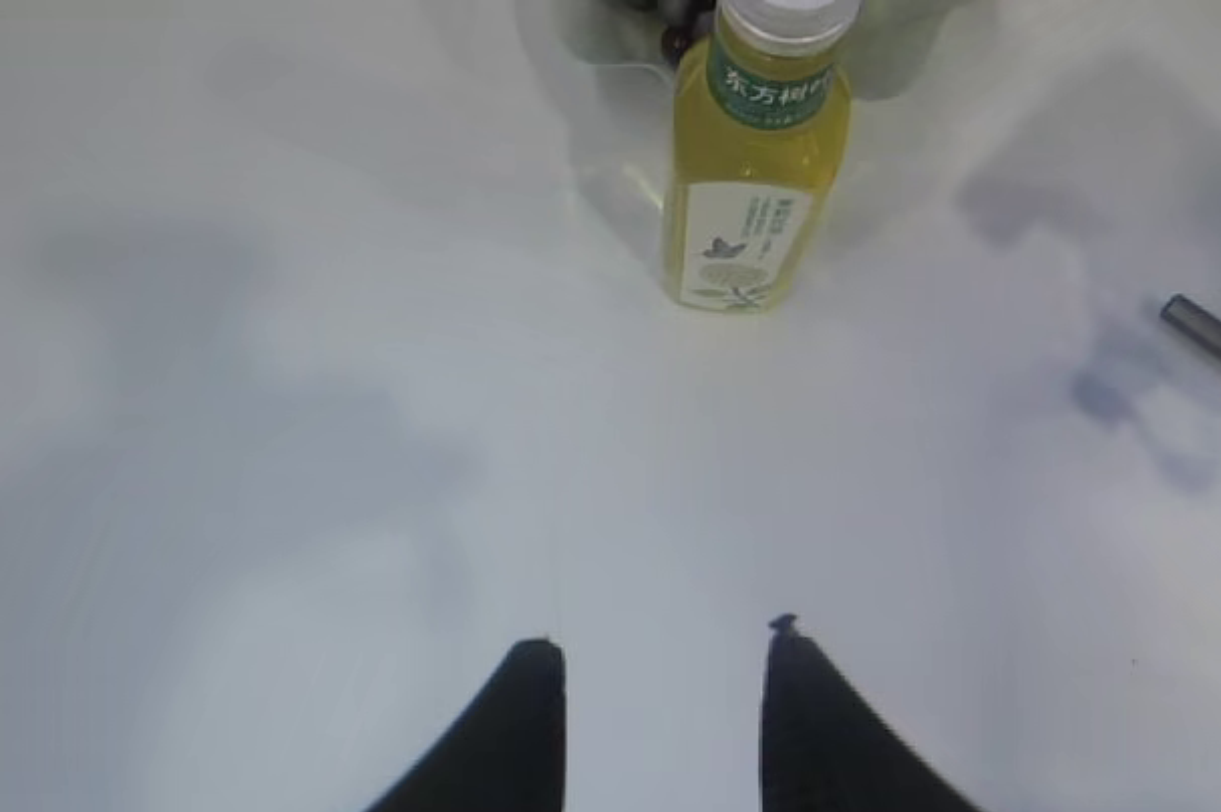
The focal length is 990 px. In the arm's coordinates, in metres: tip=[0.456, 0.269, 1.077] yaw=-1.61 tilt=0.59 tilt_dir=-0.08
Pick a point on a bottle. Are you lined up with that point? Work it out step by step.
Bottle: at (761, 89)
Spot straight below the gripper: (627, 683)
Offset right in the picture ~ 0.036 m
Offset up in the picture ~ 0.180 m
Picture right, in the arm's axes = (cos(yaw), sin(yaw)) = (cos(-1.61), sin(-1.61)) = (-0.039, -0.999)
Picture up, in the arm's axes = (-sin(yaw), cos(yaw)) = (0.999, -0.039)
Move = offset right * picture right + offset up * picture up = 0.036 * (-0.039, -0.999) + 0.180 * (0.999, -0.039) = (0.178, -0.043) m
Target = tip + move = (0.456, 0.269) + (0.178, -0.043) = (0.634, 0.226) m
Length of the move = sqrt(0.178**2 + (-0.043)**2) = 0.183 m
Lined up (within 0.02 m)? 0.183 >= 0.02, so no
